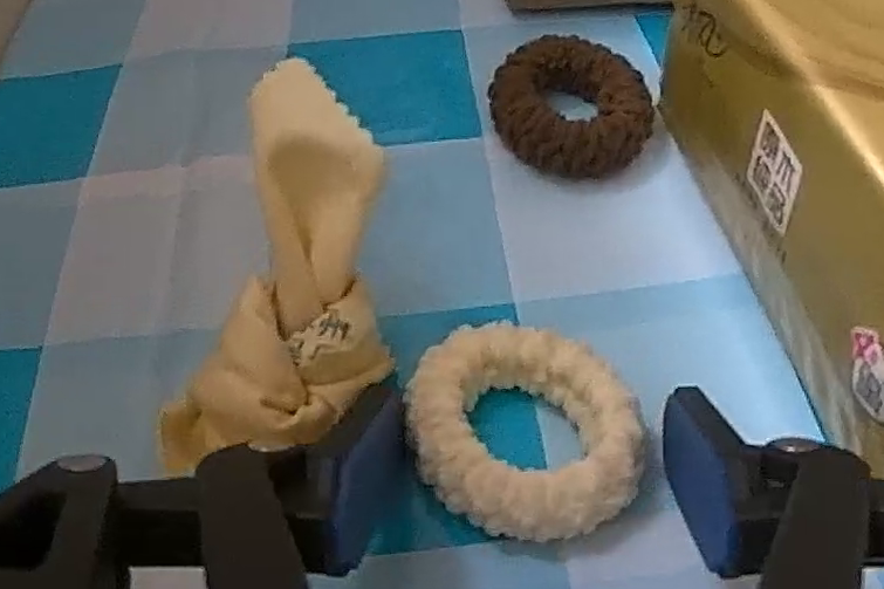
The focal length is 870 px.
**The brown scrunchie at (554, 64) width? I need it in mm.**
44 mm

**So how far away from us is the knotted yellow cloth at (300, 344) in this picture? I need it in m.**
0.157 m

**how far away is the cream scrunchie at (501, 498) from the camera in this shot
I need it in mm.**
144 mm

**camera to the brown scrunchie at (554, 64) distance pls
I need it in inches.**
9.2 in

